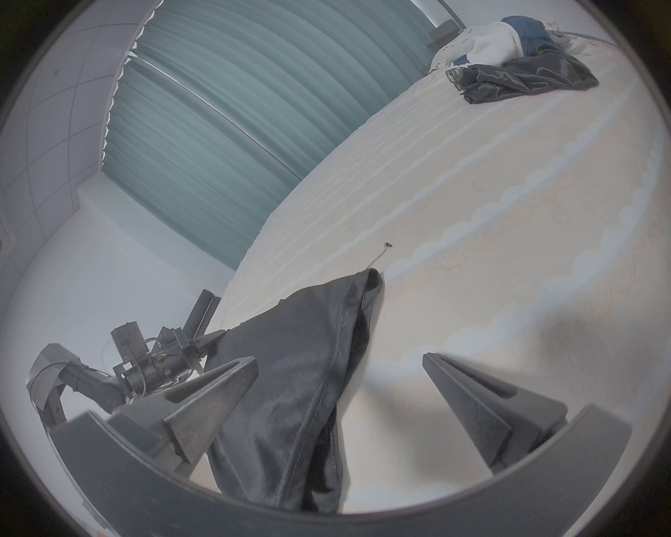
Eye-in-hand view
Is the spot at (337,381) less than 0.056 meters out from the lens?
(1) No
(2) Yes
1
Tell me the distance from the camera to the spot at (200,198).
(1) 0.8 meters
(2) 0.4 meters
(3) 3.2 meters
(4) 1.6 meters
4
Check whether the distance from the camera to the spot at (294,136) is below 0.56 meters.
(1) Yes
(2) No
2
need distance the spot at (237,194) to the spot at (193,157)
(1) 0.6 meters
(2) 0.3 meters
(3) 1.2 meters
1
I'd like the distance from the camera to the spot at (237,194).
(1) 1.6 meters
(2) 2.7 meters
1
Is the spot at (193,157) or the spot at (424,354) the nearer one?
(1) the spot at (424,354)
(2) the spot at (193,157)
1
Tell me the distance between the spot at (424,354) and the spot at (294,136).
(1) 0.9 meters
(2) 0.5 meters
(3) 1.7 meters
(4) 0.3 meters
3
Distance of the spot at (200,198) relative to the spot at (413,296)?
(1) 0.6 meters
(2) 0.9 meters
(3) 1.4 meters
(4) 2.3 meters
4
